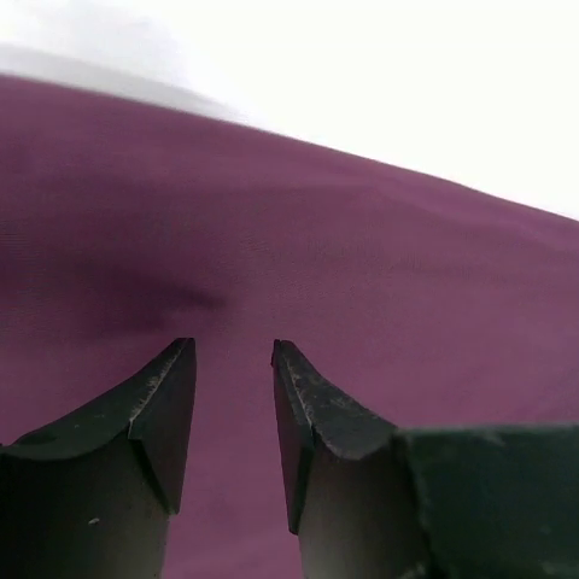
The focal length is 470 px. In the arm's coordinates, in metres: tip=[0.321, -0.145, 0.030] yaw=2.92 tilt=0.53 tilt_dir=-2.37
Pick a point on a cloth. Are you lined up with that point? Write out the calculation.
Cloth: at (53, 232)
Spot straight below the gripper: (227, 336)
Offset right in the picture: about -0.046 m
Offset up in the picture: about 0.043 m
Picture right, in the arm's axes = (cos(yaw), sin(yaw)) = (cos(2.92), sin(2.92)) = (-0.976, 0.220)
Picture up, in the arm's axes = (-sin(yaw), cos(yaw)) = (-0.220, -0.976)
Move = offset right * picture right + offset up * picture up = -0.046 * (-0.976, 0.220) + 0.043 * (-0.220, -0.976) = (0.035, -0.052) m
New position = tip + move = (0.321, -0.145) + (0.035, -0.052) = (0.356, -0.197) m
Length of the move = sqrt(0.035^2 + (-0.052)^2) = 0.063 m
Lined up (within 0.02 m)? 0.063 >= 0.02, so no
